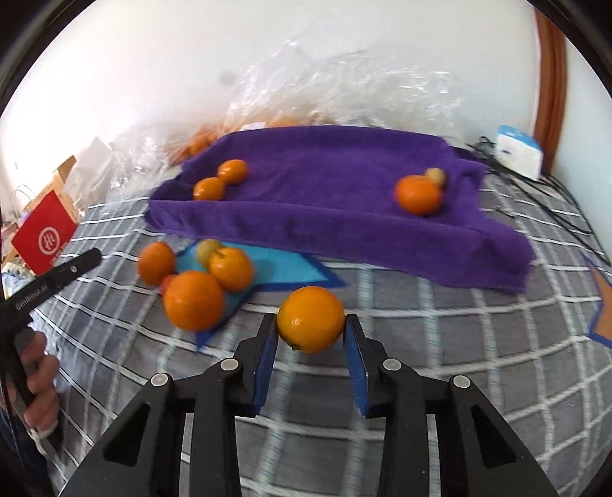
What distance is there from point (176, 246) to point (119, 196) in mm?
247

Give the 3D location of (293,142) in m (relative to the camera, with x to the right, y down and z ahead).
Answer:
(-0.024, -0.172, 0.313)

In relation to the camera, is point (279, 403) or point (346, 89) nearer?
point (279, 403)

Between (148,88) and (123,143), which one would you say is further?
(148,88)

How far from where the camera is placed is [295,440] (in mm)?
95

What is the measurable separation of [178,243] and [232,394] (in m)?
0.193

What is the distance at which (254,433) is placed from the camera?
0.321 ft

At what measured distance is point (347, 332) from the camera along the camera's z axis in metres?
0.104

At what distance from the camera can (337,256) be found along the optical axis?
0.175 m

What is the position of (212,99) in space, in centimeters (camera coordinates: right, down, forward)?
(-21.9, -35.9, 40.4)

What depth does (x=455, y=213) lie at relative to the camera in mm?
177

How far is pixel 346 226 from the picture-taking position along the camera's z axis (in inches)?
6.25

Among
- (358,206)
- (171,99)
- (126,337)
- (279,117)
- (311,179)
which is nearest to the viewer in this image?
(126,337)

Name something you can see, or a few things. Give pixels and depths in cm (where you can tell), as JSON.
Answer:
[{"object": "orange", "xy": [311, 319], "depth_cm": 10.3}, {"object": "blue-and-white box", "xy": [520, 151]}, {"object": "purple towel", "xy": [325, 172], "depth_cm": 26.0}]

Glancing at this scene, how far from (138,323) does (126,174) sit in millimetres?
337

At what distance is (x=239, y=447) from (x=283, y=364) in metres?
0.057

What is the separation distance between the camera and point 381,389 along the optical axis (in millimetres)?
66

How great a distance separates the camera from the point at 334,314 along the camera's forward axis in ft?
0.355
